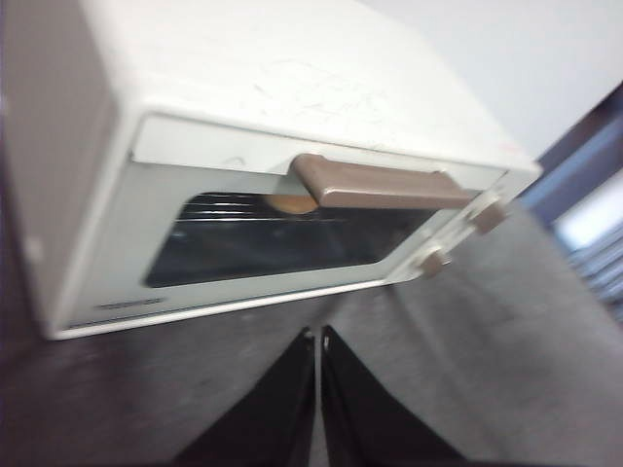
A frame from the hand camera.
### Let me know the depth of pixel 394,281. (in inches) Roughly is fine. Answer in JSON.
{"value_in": 19}

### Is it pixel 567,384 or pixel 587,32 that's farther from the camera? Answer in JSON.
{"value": "pixel 587,32"}

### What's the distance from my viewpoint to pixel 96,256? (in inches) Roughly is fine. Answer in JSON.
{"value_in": 8}

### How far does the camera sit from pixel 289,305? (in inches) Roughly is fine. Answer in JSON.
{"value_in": 16}

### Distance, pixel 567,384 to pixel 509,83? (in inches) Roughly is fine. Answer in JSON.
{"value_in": 24}

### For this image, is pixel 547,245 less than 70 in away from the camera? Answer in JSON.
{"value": true}

